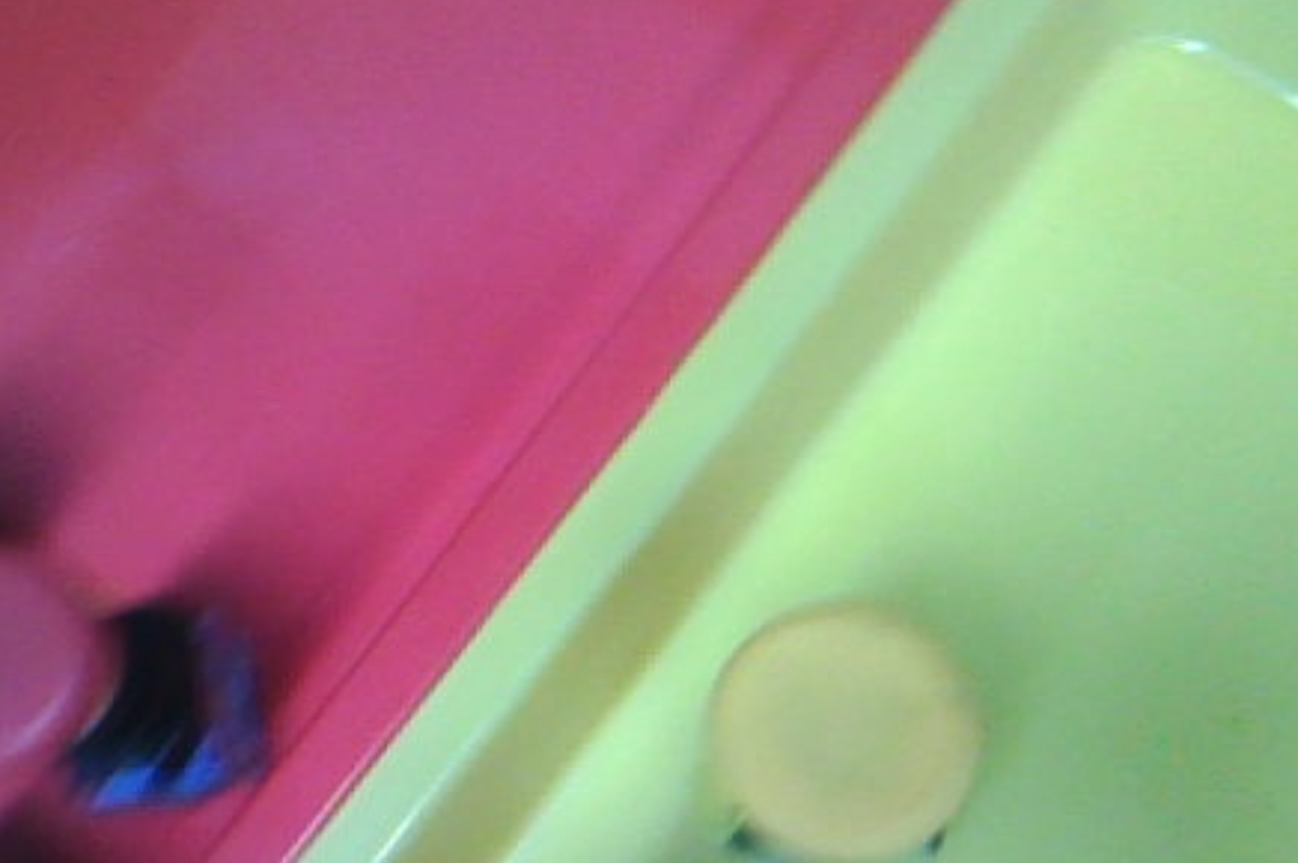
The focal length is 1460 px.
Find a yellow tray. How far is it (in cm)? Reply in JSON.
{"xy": [1100, 382], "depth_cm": 28.7}
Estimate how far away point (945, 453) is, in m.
0.29
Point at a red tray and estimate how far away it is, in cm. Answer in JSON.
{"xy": [287, 272], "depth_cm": 32.3}
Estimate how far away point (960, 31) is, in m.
0.28
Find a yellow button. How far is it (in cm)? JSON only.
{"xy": [843, 724], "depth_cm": 20.8}
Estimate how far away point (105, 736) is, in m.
0.26
